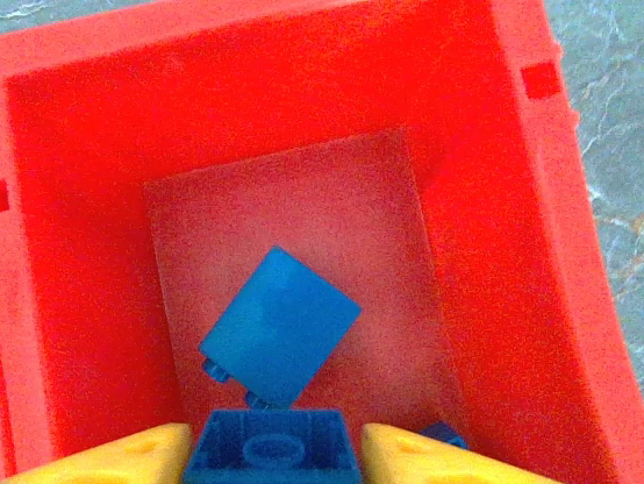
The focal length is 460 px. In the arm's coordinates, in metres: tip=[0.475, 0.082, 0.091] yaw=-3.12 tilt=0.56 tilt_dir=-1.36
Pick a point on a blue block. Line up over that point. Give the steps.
Blue block: pixel (270, 483)
Spot straight below the gripper: (278, 446)
Error right in the picture ≈ 0.000 m
Error up in the picture ≈ -0.002 m
Picture right, in the arm's axes = (cos(yaw), sin(yaw)) = (cos(-3.12), sin(-3.12)) = (-1.000, -0.022)
Picture up, in the arm's axes = (-sin(yaw), cos(yaw)) = (0.022, -1.000)
Move = error right · picture right + error up · picture up = 0.000 · (-1.000, -0.022) + (-0.002) · (0.022, -1.000) = (0.000, 0.002) m
Target = tip + move = (0.475, 0.082) + (0.000, 0.002) = (0.475, 0.084) m
Length of the move = √(0.000² + 0.002²) = 0.002 m
Lined up before the move (within 0.02 m)? 0.002 < 0.02, so yes
